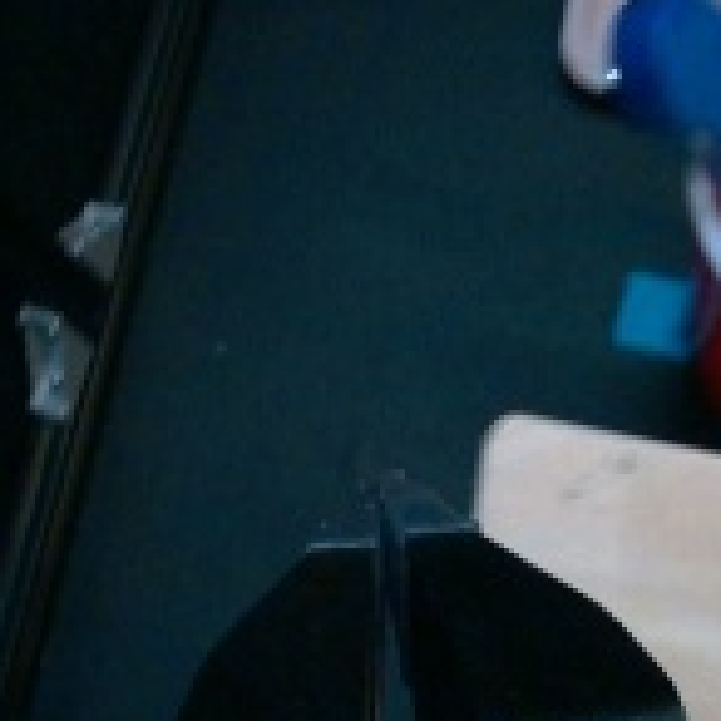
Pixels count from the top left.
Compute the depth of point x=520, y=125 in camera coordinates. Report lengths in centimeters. 36.2 centimeters
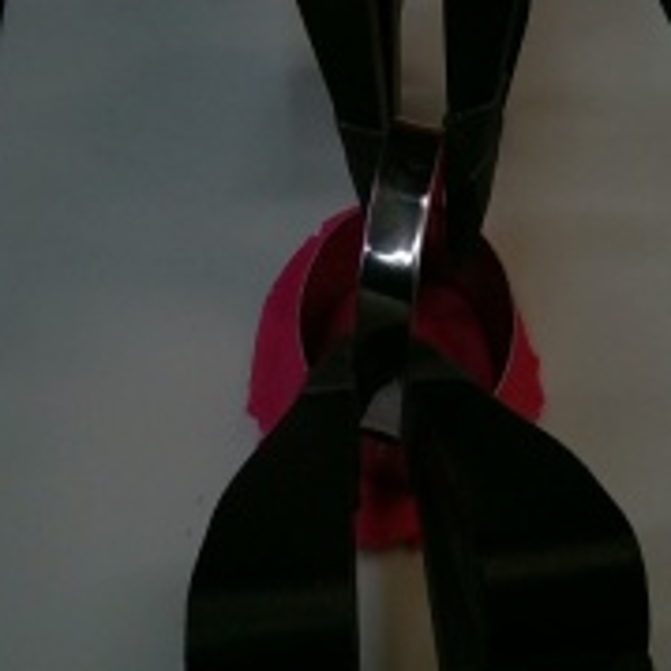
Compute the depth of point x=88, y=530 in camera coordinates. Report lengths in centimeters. 16.6 centimeters
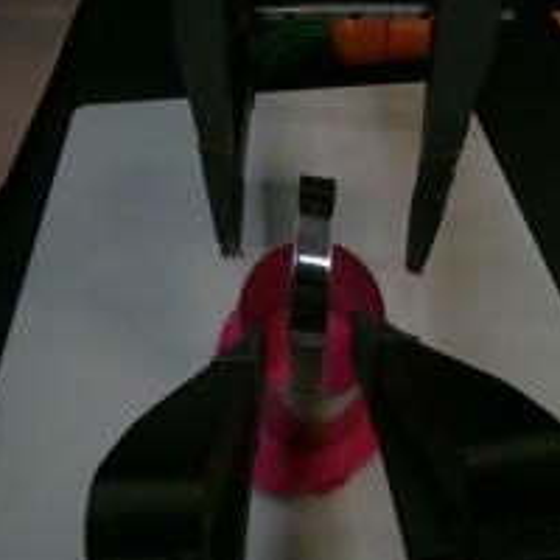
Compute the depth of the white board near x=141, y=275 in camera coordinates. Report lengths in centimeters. 23.4 centimeters
